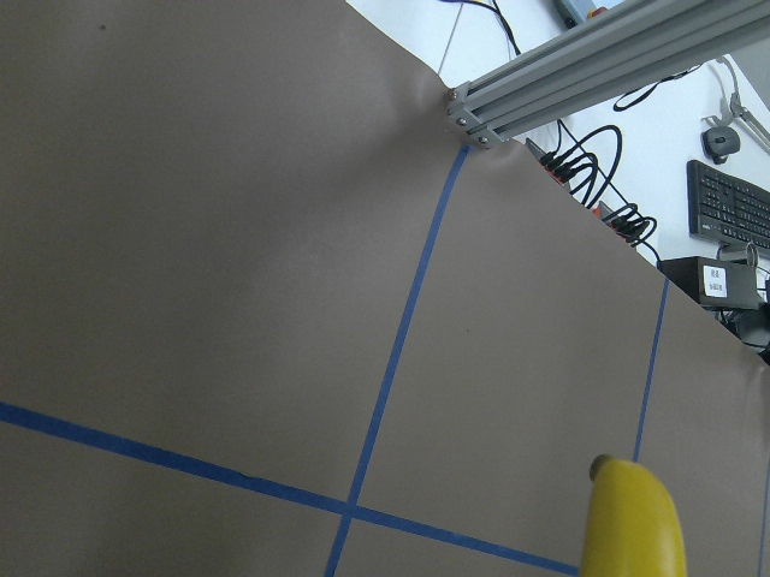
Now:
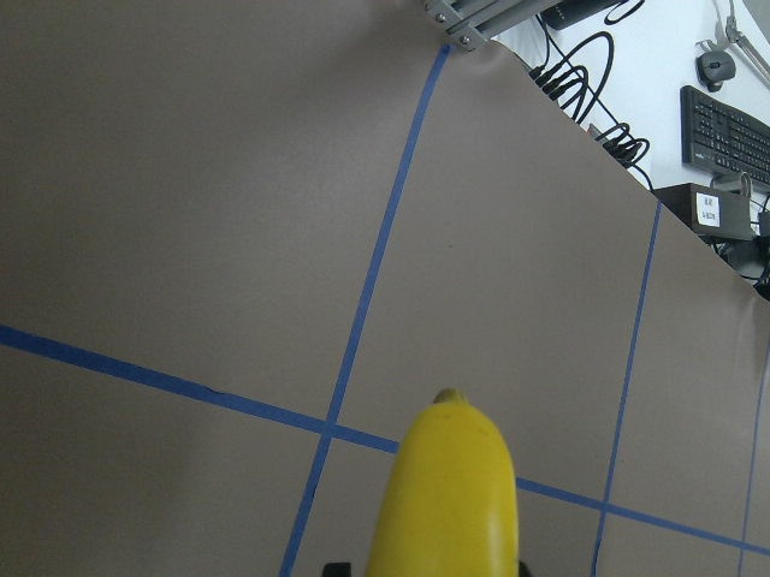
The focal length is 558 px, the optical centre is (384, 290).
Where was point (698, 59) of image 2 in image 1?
[704, 134]
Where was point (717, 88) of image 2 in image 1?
[723, 161]
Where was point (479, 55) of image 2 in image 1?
[496, 152]
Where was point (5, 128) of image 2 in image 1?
[73, 240]
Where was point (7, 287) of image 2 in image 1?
[67, 384]
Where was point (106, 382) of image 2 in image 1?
[149, 470]
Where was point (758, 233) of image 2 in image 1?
[765, 300]
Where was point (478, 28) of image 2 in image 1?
[496, 130]
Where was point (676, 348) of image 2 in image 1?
[684, 421]
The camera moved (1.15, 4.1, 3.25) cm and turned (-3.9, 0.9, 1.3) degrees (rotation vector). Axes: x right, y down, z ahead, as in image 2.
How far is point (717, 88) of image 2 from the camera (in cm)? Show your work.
Same point in image 1: (723, 161)
Lens distortion: small
With the camera's turn undone = (723, 161) rotated by (3.9, -0.9, -1.3) degrees = (714, 114)
Shift in y = 114 - 88 = 26 px
Pixels from centre = 114 - 290 = -176 px
Depth = (focal length * move down - pixels from centre * move ahead) / shift = (558 * 4.1 - (-176) * 3.25) / 26 = (2287.8 - (-572)) / 26 = 2859.8 / 26 = 110.0 cm
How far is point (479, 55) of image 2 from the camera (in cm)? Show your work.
Same point in image 1: (496, 152)
Lens distortion: small
With the camera's turn undone = (496, 152) rotated by (3.9, -0.9, -1.3) degrees = (485, 109)
Shift in y = 109 - 55 = 54 px
Pixels from centre = 109 - 290 = -181 px
Depth = (focal length * move down - pixels from centre * move ahead) / shift = (558 * 4.1 - (-181) * 3.25) / 54 = (2287.8 - (-588.25)) / 54 = 2876.05 / 54 = 53.3 cm
